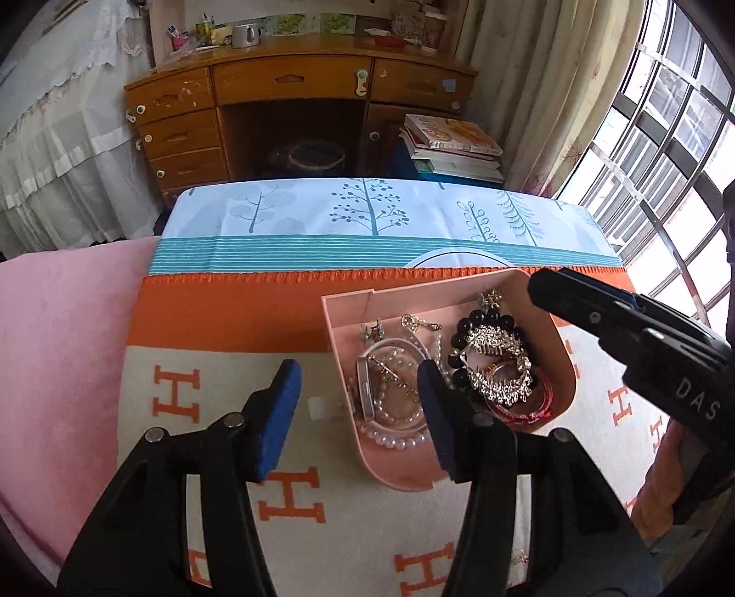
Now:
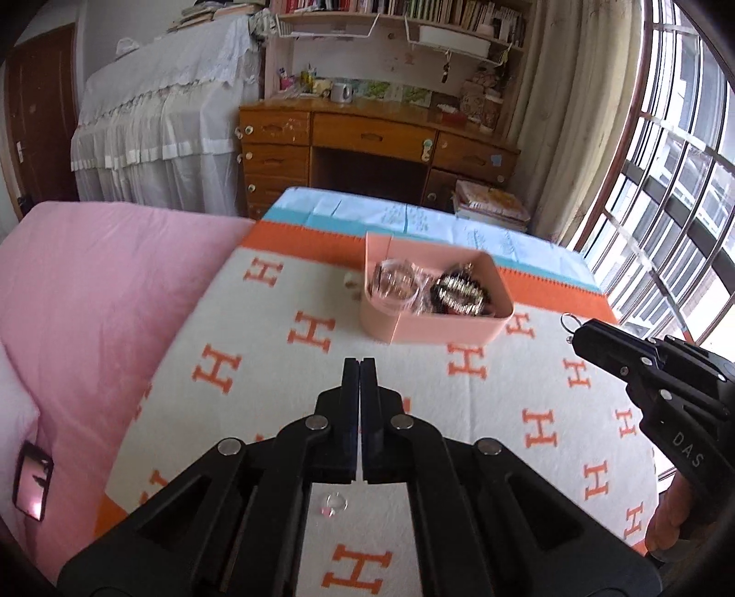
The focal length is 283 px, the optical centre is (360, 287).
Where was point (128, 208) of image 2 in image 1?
[29, 263]
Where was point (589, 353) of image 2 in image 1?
moved
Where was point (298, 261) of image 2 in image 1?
[220, 356]
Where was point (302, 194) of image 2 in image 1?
[200, 203]
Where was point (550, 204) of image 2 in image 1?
[530, 137]
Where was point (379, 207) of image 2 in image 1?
[322, 193]
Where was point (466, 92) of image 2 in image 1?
[398, 11]
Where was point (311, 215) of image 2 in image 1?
[219, 242]
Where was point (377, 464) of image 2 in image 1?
on the gripper
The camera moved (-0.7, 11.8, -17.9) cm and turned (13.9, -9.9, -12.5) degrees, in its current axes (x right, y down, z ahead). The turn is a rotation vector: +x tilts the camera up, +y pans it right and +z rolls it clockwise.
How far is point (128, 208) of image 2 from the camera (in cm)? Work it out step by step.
Same point in image 1: (29, 263)
Lens distortion: too large to triangulate
Depth by eye ≈ 67.3 cm
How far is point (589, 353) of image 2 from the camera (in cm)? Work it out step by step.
Same point in image 1: it moved, so can't triangulate
Depth by eye ≈ 11.6 cm
